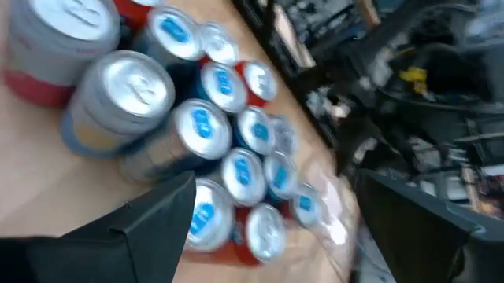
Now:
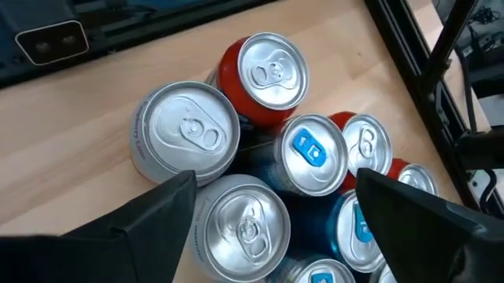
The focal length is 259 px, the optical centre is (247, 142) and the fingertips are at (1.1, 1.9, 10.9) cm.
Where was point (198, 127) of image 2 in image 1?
[78, 5]
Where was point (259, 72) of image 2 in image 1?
out of view
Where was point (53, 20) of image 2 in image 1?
out of view
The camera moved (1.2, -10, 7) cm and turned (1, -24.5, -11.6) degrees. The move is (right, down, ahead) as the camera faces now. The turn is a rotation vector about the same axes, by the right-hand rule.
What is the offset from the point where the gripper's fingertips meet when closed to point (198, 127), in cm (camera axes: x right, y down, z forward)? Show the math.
Same point in image 1: (78, 5)
Lens distortion: small
With the camera's turn undone = (78, 5) rotated by (-1, 24.5, 11.6) degrees = (232, 12)
Shift in y = 12 - 127 = -115 px
Pixels from centre = 12 - 142 = -130 px
Depth = (focal length * move down - pixels from centre * move ahead) / shift = (259 * (-10) - (-130) * 7) / (-115) = (-2590 - (-910)) / (-115) = -1680 / (-115) = 14.6 cm
Right of the camera = (x - centre x) * depth / focal length = (198 - 247) * 14.6 / 259 = -2.8 cm
Down from the camera = (y - centre y) * depth / focal length = (127 - 142) * 14.6 / 259 = -0.8 cm
From the fingertips = (right, down, depth) - fingertips = (-2.8, -0.8, 14.6) - (1.1, 1.9, 10.9) = (-3.9, -2.7, 3.7) cm
Between the fingers? no
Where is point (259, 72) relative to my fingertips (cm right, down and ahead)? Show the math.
Same point in image 1: out of view, so can't triangulate
Estimated depth ~ 17.3 cm
Right of the camera = (x - centre x) * depth / focal length = (259 - 247) * 17.3 / 259 = 0.8 cm
Down from the camera = (y - centre y) * depth / focal length = (72 - 142) * 17.3 / 259 = -4.7 cm
From the fingertips = (right, down, depth) - fingertips = (0.8, -4.7, 17.3) - (1.1, 1.9, 10.9) = (-0.3, -6.6, 6.4) cm
Between the fingers? no
